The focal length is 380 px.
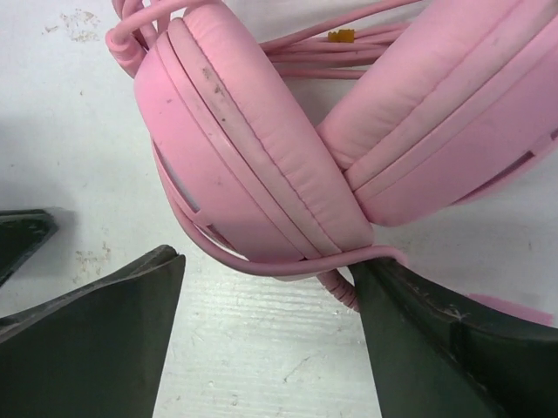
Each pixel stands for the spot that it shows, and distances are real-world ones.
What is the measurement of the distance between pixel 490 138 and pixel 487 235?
0.327 feet

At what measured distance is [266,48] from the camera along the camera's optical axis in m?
0.19

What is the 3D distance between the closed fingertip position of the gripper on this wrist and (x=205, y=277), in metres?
0.08

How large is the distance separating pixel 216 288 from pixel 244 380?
0.06m

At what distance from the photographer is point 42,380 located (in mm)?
61

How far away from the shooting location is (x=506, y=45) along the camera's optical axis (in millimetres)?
83

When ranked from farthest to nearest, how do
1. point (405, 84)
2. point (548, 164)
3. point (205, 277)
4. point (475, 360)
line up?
point (205, 277) > point (548, 164) > point (405, 84) > point (475, 360)

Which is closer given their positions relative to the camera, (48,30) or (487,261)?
(487,261)

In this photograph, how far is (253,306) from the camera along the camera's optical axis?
0.689 feet

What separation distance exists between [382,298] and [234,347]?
128 millimetres

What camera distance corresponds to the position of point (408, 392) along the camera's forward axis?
0.09 meters

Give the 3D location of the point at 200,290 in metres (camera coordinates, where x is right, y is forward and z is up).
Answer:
(-0.045, 0.217, -0.047)

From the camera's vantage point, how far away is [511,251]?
17.5cm

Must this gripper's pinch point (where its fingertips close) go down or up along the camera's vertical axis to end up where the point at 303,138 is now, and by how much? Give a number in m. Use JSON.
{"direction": "up", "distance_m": 0.036}

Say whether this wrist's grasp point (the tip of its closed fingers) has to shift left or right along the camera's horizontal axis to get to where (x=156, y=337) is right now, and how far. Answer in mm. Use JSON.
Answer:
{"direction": "left", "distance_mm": 34}

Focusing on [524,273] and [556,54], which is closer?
[556,54]

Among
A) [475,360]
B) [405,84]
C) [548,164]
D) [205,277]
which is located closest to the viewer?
[475,360]

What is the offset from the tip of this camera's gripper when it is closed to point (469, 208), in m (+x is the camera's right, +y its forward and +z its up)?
(0.094, 0.028, 0.018)

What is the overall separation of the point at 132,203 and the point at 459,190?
179 millimetres

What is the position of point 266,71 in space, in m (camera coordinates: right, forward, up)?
(-0.003, 0.096, 0.035)

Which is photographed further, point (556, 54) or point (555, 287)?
point (555, 287)

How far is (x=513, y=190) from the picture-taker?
0.563 ft

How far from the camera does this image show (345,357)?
0.20 meters

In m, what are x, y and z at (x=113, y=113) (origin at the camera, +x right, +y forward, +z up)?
(-0.096, 0.217, 0.055)

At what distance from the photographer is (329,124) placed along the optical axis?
10.6cm

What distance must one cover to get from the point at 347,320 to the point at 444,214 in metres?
0.07

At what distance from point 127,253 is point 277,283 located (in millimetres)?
94
